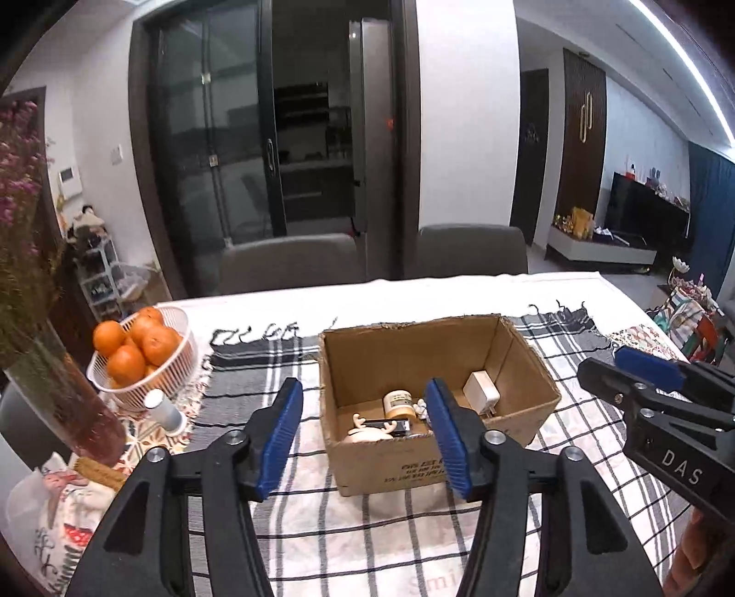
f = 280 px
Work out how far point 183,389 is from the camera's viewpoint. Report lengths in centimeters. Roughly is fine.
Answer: 43 cm
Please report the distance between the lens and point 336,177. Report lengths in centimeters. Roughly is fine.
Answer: 293 cm
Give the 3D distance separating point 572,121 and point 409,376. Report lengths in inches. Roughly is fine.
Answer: 116 in
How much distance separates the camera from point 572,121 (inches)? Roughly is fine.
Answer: 65 in
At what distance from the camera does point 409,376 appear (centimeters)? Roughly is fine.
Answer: 38 cm
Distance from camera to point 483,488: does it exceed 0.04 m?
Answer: Yes
